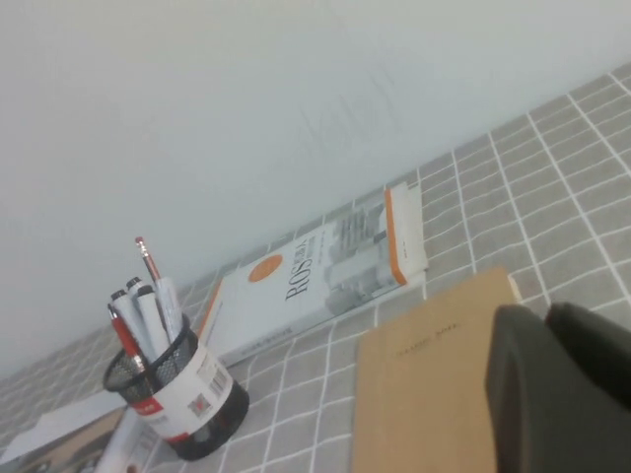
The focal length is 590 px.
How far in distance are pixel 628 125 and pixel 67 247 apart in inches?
31.10

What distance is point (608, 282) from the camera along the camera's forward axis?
414 millimetres

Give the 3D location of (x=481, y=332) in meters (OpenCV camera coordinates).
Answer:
(0.123, 0.063, 0.424)

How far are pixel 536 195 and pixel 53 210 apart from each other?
0.699m

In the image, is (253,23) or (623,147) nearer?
(623,147)

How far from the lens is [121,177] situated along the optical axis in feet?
2.852

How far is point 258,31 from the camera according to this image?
73.4cm

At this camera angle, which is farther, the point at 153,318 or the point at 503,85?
the point at 503,85

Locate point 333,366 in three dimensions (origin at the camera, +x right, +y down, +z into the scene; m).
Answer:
(0.023, 0.107, 0.519)

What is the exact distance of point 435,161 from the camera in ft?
2.540

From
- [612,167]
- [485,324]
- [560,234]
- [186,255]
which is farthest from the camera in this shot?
[186,255]

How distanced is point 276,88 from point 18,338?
66.8cm

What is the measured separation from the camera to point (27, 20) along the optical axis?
0.773 m

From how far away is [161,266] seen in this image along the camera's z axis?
3.091ft

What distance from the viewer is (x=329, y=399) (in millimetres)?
484

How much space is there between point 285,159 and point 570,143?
36.2 centimetres

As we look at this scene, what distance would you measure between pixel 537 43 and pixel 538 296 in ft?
1.260

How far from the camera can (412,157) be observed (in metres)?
0.790

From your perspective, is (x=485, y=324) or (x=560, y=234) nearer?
(x=485, y=324)

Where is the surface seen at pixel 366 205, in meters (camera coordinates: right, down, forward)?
(0.071, -0.047, 0.726)

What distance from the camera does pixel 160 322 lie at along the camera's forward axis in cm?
52.0

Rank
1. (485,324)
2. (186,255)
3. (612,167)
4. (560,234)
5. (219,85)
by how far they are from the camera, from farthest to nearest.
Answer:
(186,255) → (219,85) → (612,167) → (560,234) → (485,324)

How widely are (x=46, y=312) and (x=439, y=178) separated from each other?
0.704m
